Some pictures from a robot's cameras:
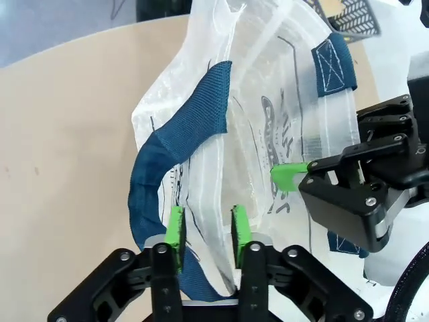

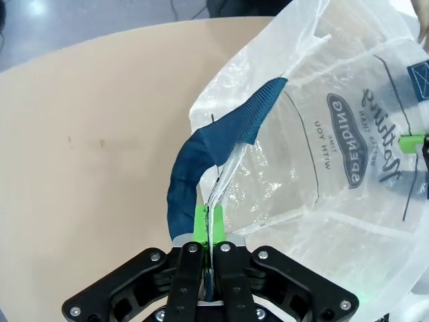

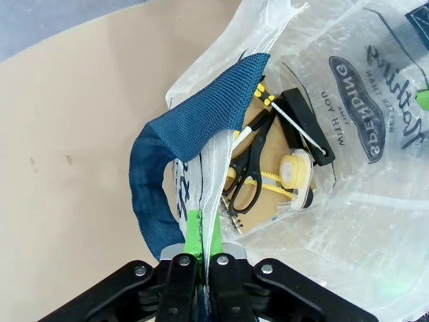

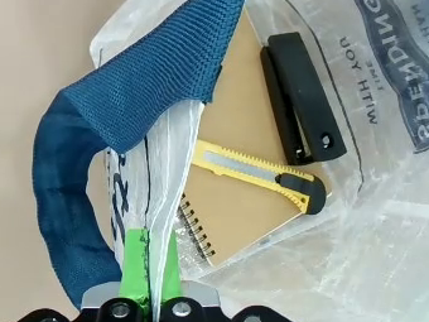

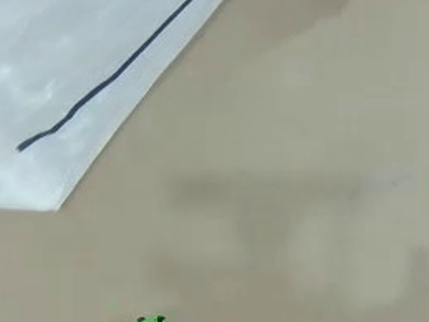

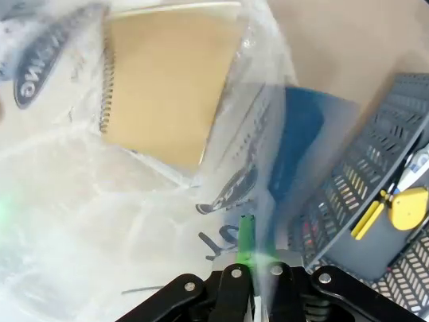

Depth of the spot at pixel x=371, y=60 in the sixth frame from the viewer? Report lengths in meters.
The photo places the spot at pixel x=371, y=60 in the sixth frame at a depth of 0.247 meters.
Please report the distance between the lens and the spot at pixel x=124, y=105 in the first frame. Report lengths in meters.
The photo places the spot at pixel x=124, y=105 in the first frame at a depth of 0.359 meters.
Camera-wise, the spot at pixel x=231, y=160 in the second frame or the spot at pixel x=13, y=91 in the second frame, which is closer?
Between the spot at pixel x=231, y=160 in the second frame and the spot at pixel x=13, y=91 in the second frame, the one closer to the camera is the spot at pixel x=231, y=160 in the second frame.
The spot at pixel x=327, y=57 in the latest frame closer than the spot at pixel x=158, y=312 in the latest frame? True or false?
False
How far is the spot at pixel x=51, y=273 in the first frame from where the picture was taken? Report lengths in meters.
Looking through the camera, the spot at pixel x=51, y=273 in the first frame is about 0.325 meters away.
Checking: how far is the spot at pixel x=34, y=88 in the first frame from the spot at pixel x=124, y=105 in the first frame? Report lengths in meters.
The spot at pixel x=34, y=88 in the first frame and the spot at pixel x=124, y=105 in the first frame sit about 0.162 meters from each other.
